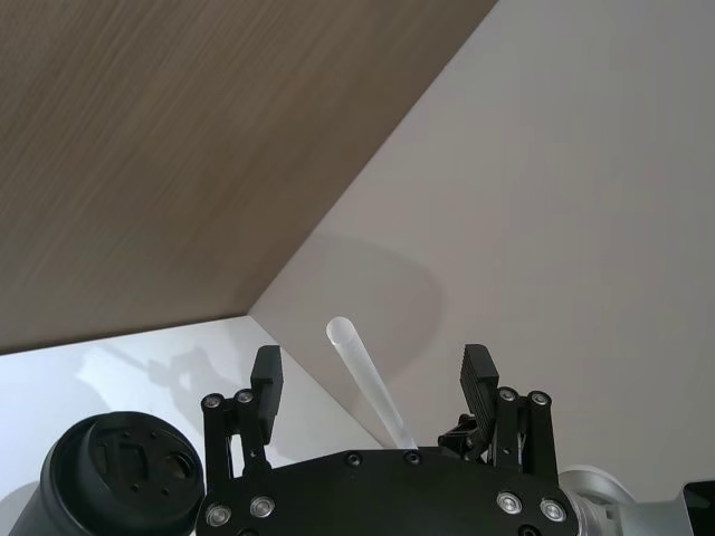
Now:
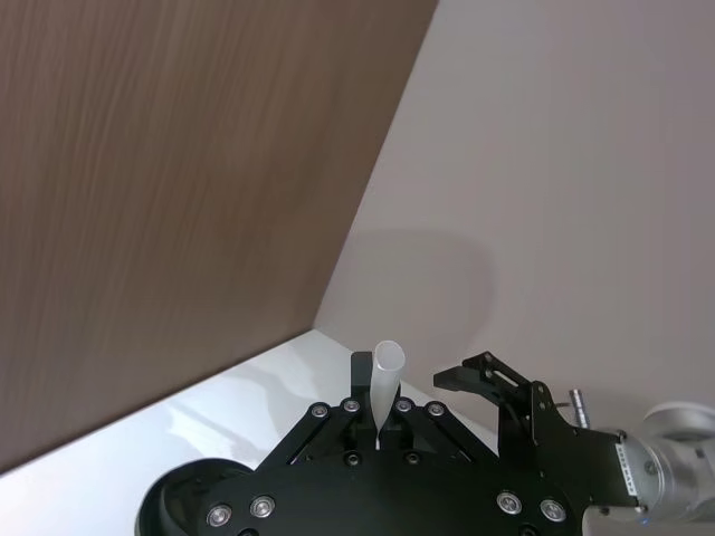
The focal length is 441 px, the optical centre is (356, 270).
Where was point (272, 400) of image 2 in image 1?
[193, 374]
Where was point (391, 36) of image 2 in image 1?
[417, 56]
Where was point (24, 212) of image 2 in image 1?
[16, 81]
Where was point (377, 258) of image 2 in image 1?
[334, 262]
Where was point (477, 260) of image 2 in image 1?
[429, 292]
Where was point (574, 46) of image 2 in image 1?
[571, 126]
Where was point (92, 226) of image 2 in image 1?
[82, 126]
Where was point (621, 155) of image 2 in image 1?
[583, 235]
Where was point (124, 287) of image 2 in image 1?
[88, 206]
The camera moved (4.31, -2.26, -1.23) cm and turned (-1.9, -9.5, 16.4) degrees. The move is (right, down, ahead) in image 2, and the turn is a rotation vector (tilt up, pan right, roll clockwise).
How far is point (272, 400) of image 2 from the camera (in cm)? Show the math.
In image 1: (193, 374)
Lens distortion: small
Without the rotation = (193, 374) rotated by (1.9, 9.5, -16.4) degrees = (304, 385)
Shift in x = 304 - 272 = 32 px
Pixels from centre = 304 - 356 = -52 px
Depth = (focal length · move right - pixels from centre · move ahead) / shift = (441 · 4.31 - (-52) · (-1.23)) / 32 = (1900.71 - 63.96) / 32 = 1836.75 / 32 = 57.4 cm
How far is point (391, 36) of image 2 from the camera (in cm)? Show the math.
In image 1: (417, 56)
Lens distortion: small
Without the rotation = (417, 56) rotated by (1.9, 9.5, -16.4) degrees = (426, 12)
Shift in x = 426 - 391 = 35 px
Pixels from centre = 426 - 356 = 70 px
Depth = (focal length · move right - pixels from centre · move ahead) / shift = (441 · 4.31 - 70 · (-1.23)) / 35 = (1900.71 - (-86.1)) / 35 = 1986.81 / 35 = 56.8 cm
